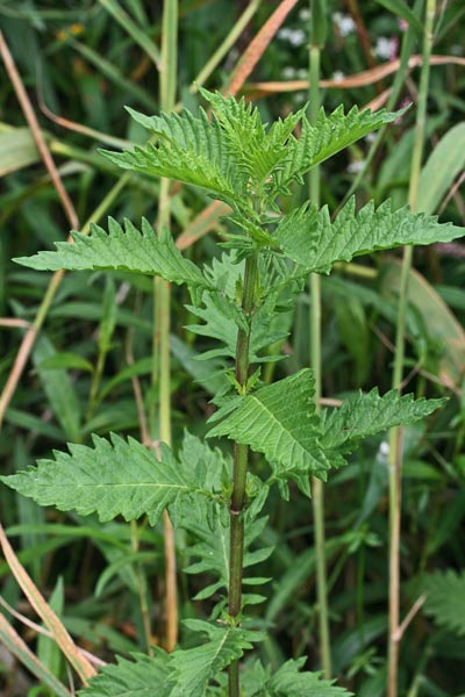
### I want to know how far the green leaf at pixel [120, 253] is from the camera. Reply in plain English.
Looks like 21.4 in.

